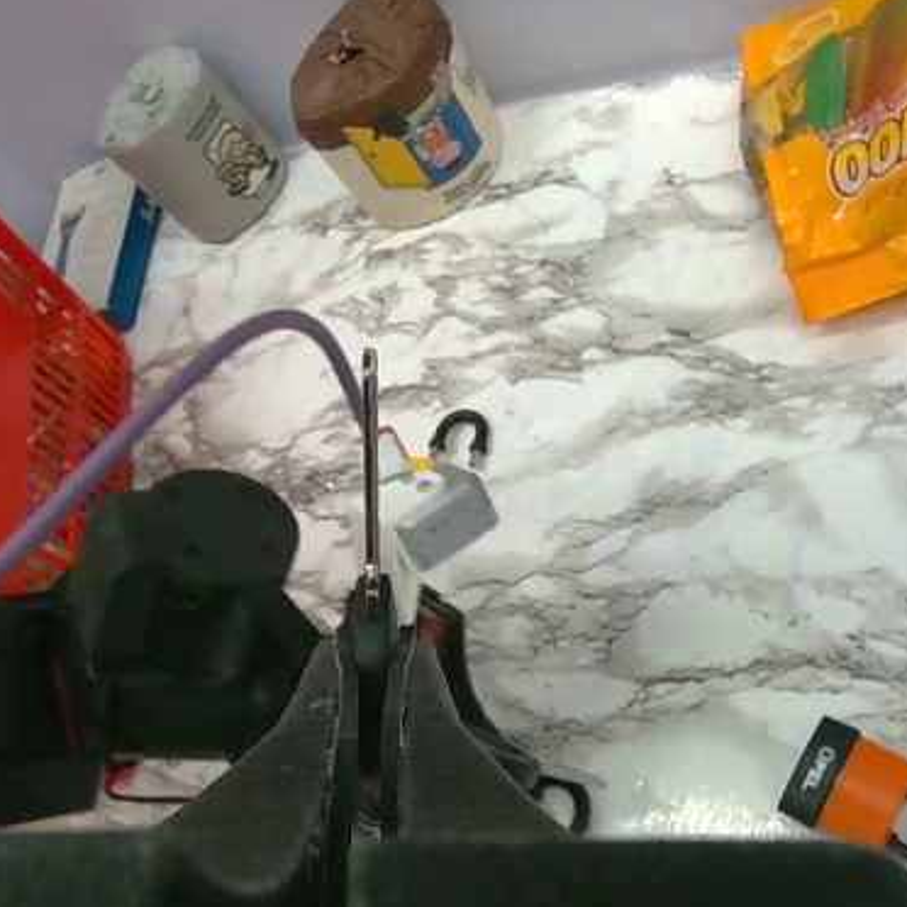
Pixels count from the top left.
- Suppose this picture is shown in an ordinary, unmirrored preview. Does the grey can near (193, 142) appear on the right or left side of the brown-topped cup near (398, 98)?
- left
- If a detector's box slid from the brown-topped cup near (398, 98) onto the grey can near (193, 142) by mistake, did it slide right or left?
- left
- If the small silver padlock near (447, 513) gets picked up only if it is not farther from the camera than the grey can near (193, 142), does the small silver padlock near (447, 513) get picked up?
- yes
